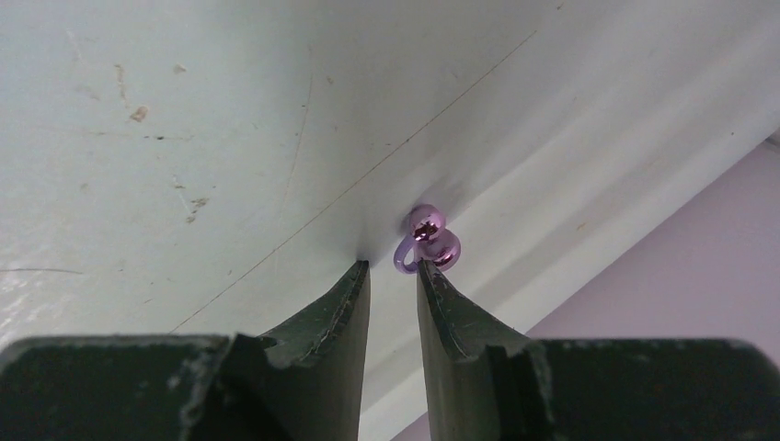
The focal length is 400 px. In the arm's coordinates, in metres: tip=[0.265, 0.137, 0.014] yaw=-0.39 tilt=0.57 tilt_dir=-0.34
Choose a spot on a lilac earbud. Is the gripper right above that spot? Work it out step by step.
Lilac earbud: at (434, 243)
Spot straight below the gripper: (382, 254)
Offset right in the picture ≈ 0.019 m
Offset up in the picture ≈ 0.004 m
Picture right, in the arm's axes = (cos(yaw), sin(yaw)) = (cos(-0.39), sin(-0.39)) = (0.925, -0.380)
Picture up, in the arm's axes = (-sin(yaw), cos(yaw)) = (0.380, 0.925)
Move = offset right × picture right + offset up × picture up = 0.019 × (0.925, -0.380) + 0.004 × (0.380, 0.925) = (0.019, -0.004) m
Target = tip + move = (0.265, 0.137) + (0.019, -0.004) = (0.284, 0.133) m
Distance to move = √(0.019² + (-0.004)²) = 0.019 m
Lined up (within 0.02 m)? 0.019 < 0.02, so yes
